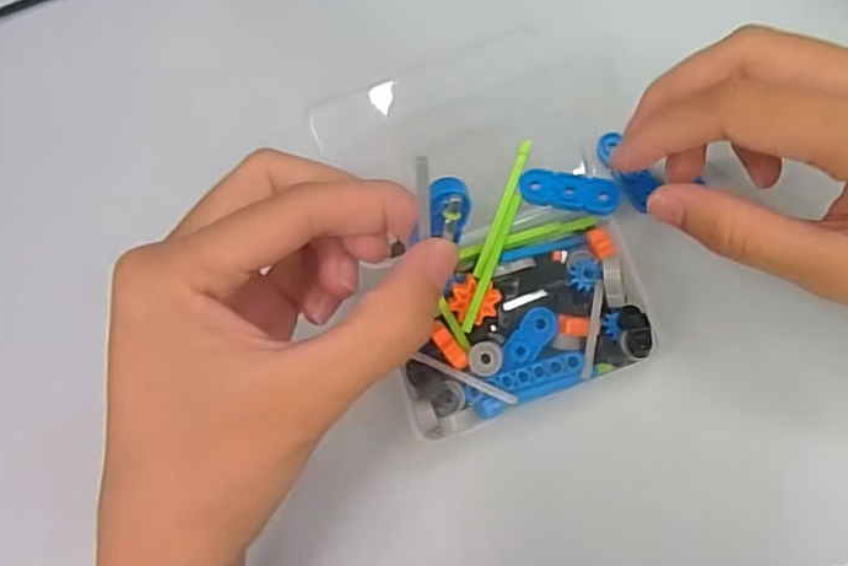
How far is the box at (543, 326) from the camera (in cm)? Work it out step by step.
Edge pixels: (403, 379), (637, 288)
Actual size ≈ 9.5 cm
Size in the image = √((637 - 403)² + (379 - 288)²) = 251 px
Focal length ≈ 690 px
Depth = focal length · actual size / size in the image = 690 · 9.5 / 251 = 26.1 cm
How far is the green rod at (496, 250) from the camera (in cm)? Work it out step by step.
Edge pixels: (531, 142), (464, 328)
Actual size ≈ 7.2 cm
Size in the image = √((531 - 464)² + (328 - 142)²) = 198 px
Depth = focal length · actual size / size in the image = 690 · 7.2 / 198 = 25.1 cm
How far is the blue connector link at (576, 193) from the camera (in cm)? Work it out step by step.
Edge pixels: (519, 183), (620, 201)
Actual size ≈ 3.8 cm
Size in the image = √((620 - 519)² + (201 - 183)²) = 103 px
Depth = focal length · actual size / size in the image = 690 · 3.8 / 103 = 25.5 cm
